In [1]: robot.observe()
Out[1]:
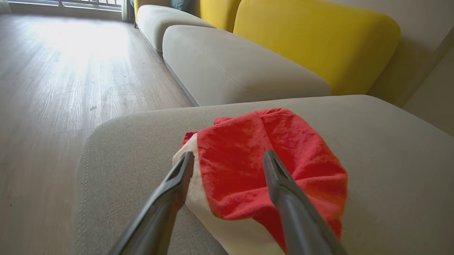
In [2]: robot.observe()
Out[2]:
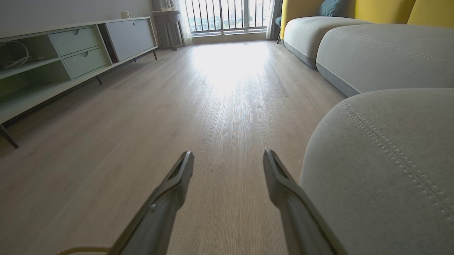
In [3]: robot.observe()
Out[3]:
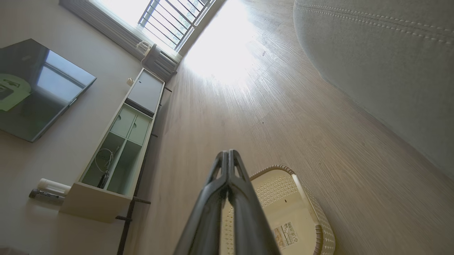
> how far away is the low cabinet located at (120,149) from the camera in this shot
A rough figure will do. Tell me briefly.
About 1445 mm from the camera.
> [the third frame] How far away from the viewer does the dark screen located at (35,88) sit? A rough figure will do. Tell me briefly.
Roughly 1550 mm from the viewpoint.
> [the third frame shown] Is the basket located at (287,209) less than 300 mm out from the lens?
No
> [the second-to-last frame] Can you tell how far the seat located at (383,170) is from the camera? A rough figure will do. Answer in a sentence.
The depth is 190 mm.
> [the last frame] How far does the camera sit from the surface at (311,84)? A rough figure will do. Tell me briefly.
Somewhere near 685 mm.
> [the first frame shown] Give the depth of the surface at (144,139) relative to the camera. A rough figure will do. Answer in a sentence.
That's 278 mm.
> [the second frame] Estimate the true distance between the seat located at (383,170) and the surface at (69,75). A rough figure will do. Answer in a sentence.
I'd say 1637 mm.
